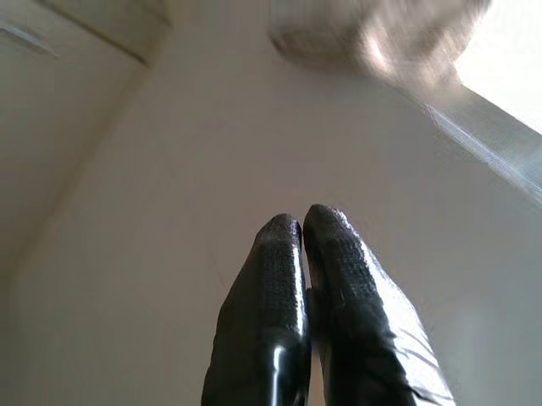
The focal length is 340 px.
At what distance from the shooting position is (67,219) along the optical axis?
2.673ft

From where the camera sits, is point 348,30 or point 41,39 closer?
point 348,30

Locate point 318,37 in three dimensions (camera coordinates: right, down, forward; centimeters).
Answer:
(4.2, -14.4, 30.9)

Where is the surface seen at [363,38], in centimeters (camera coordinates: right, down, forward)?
(7.9, -13.6, 29.2)

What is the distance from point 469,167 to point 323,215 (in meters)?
0.214

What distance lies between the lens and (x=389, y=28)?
292 mm

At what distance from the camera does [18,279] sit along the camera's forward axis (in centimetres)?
82.9

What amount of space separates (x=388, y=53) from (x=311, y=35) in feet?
0.234

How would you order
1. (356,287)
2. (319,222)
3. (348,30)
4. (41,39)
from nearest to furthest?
1. (356,287)
2. (319,222)
3. (348,30)
4. (41,39)

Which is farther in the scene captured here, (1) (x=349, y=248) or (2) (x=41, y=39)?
(2) (x=41, y=39)

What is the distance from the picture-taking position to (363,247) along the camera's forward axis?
0.073 metres

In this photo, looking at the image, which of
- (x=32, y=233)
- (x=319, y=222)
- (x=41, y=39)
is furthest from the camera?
(x=32, y=233)

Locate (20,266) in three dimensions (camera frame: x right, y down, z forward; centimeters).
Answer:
(-60.2, 16.6, 81.9)

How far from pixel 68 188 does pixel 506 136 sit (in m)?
0.840

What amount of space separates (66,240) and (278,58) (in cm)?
68.7

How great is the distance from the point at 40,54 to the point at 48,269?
0.546m

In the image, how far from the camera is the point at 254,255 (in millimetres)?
74

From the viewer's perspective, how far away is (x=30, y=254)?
0.817 metres

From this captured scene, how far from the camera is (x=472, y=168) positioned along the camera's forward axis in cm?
25.1

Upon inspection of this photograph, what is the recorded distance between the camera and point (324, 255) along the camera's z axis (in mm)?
71

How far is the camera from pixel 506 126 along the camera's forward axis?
31.1 cm

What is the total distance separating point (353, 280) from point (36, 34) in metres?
0.539

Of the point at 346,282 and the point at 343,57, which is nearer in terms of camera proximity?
the point at 346,282
